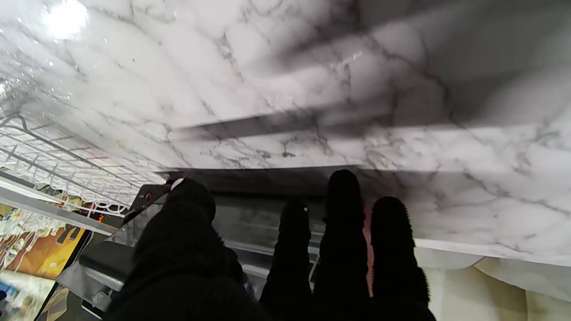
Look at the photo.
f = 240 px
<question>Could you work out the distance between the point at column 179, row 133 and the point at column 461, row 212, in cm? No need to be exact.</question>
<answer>29</answer>
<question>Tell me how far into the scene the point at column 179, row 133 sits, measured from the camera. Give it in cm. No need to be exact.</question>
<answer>24</answer>
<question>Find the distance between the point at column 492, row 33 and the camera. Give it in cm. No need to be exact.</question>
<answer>10</answer>
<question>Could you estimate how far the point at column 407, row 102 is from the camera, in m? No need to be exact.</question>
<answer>0.14</answer>
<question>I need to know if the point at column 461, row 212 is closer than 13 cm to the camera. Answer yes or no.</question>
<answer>no</answer>
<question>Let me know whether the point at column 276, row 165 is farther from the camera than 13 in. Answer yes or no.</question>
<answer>no</answer>
